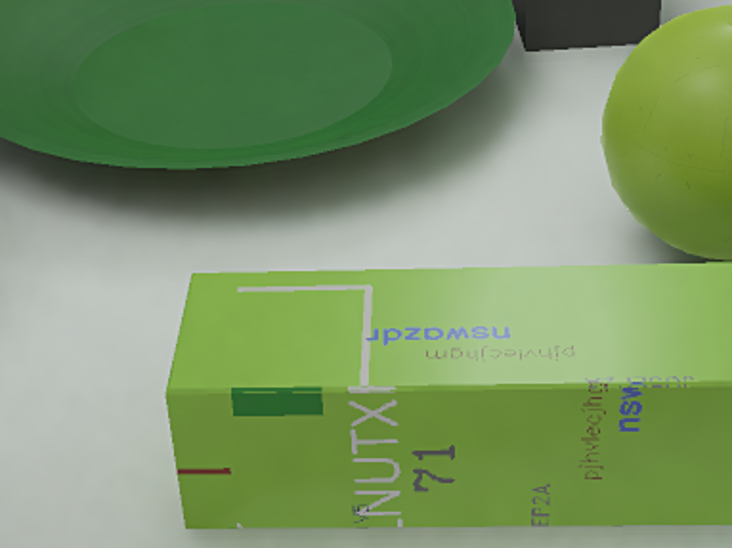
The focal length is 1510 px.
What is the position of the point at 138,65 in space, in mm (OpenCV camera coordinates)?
(-78, -72, 515)

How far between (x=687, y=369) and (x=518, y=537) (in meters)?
0.053

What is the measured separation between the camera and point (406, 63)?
1.648 ft

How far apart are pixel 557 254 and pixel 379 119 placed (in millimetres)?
76

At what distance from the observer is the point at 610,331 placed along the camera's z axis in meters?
0.321

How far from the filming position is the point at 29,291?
41.3 cm

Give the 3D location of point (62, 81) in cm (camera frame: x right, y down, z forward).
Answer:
(-10.2, -6.5, 50.5)

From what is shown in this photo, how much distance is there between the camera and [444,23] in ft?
1.680

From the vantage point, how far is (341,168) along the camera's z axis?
45.9 centimetres

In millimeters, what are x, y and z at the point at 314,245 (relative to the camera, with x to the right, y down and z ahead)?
(-15, -8, 425)

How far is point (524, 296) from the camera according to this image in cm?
33.2

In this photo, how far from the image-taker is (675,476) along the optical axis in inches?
12.58

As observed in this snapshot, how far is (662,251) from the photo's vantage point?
415 mm

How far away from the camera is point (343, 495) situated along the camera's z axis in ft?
1.067
